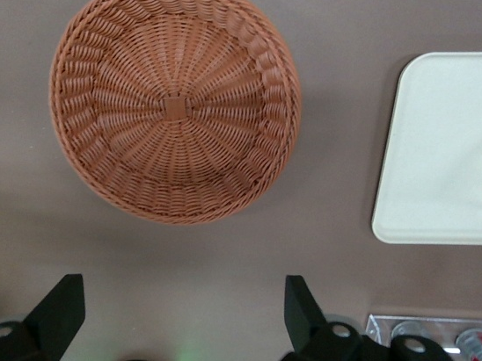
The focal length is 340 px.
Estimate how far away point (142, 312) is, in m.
0.586
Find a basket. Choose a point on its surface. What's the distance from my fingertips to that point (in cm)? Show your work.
Where the fingertips would meet: at (187, 279), depth ~ 16.3 cm
Basket: at (176, 87), depth ~ 42.3 cm
Ahead = object depth - fingertip depth = 42.3 - 16.3 = 26.0 cm
Right of the fingertips ~ -3.3 cm
Down from the fingertips ~ -15.6 cm
Total distance = sqrt(ahead**2 + right**2 + down**2) = sqrt(26.0**2 + (-3.3)**2 + (-15.6)**2) = 30.5 cm
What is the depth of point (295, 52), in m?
0.414
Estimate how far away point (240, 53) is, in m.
0.404
